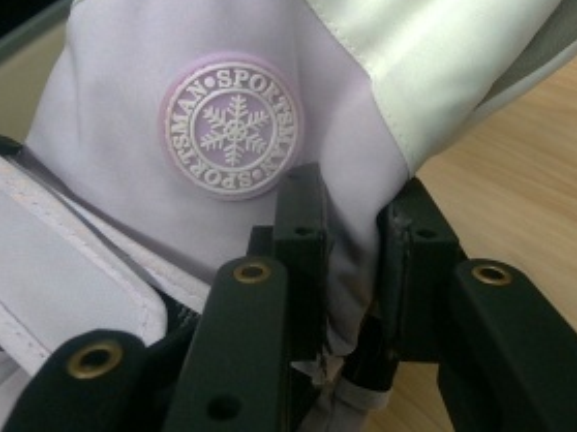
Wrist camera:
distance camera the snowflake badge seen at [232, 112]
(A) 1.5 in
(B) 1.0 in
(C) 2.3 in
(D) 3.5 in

D

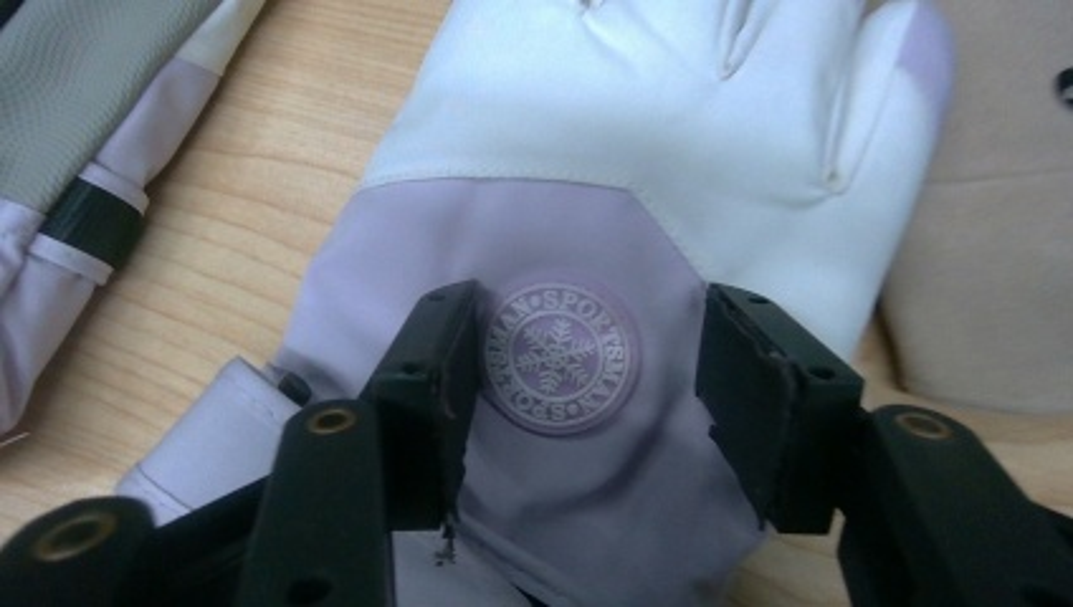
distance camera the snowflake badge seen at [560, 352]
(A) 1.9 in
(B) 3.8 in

B

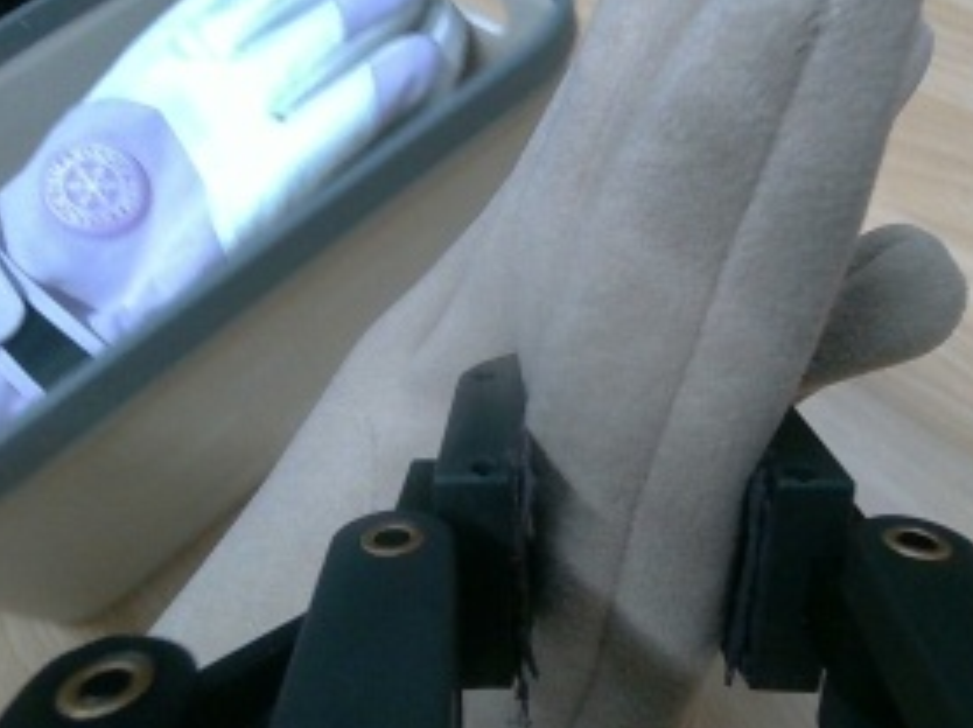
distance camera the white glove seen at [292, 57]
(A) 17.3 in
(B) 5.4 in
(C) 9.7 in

C

